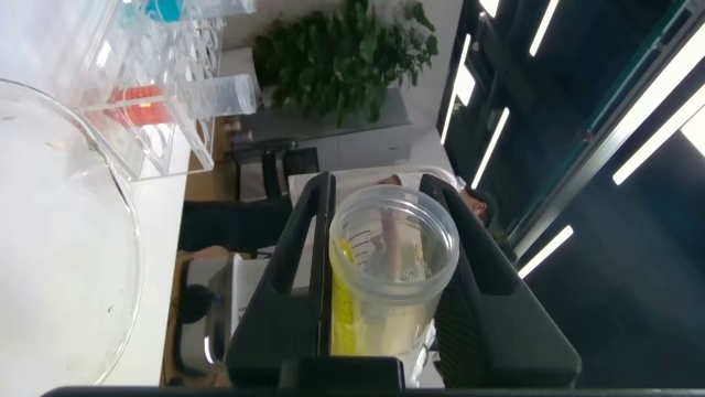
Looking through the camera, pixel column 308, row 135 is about 3.3 m away.
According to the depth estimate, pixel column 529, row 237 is 4.5 m from the camera.
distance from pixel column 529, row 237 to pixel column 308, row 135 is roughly 3.0 m
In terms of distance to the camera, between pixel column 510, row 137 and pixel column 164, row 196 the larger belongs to pixel column 510, row 137.
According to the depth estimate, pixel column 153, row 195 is 0.4 m from the camera.
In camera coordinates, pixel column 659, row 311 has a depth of 3.2 m.
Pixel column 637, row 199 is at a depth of 3.2 m.
